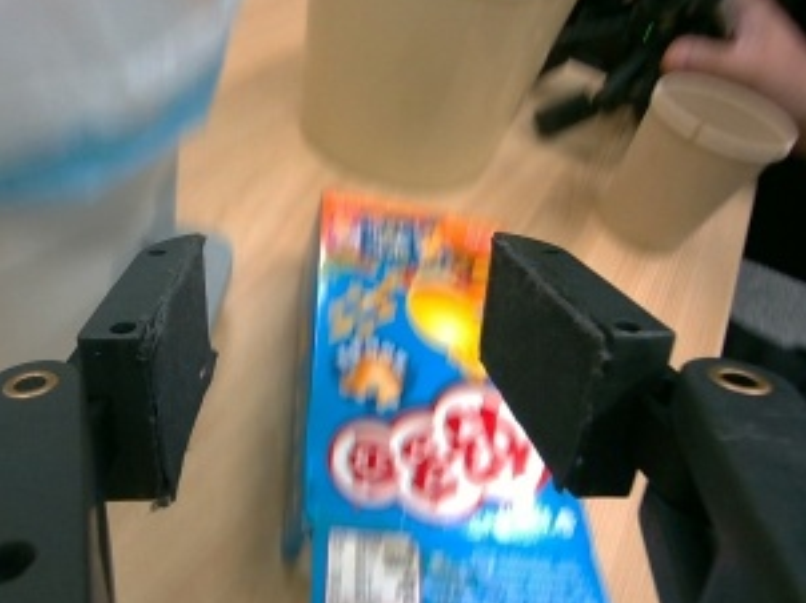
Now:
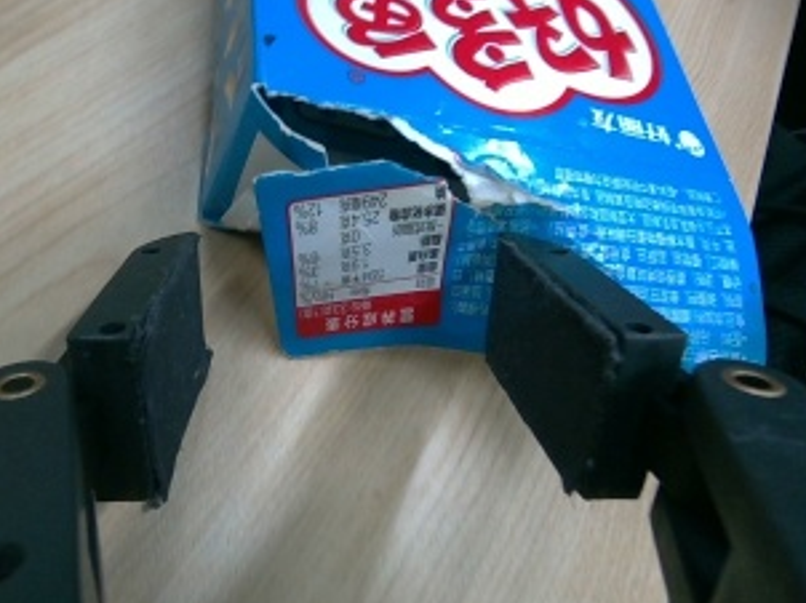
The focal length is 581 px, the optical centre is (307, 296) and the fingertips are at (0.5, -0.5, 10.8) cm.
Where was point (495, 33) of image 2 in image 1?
[441, 455]
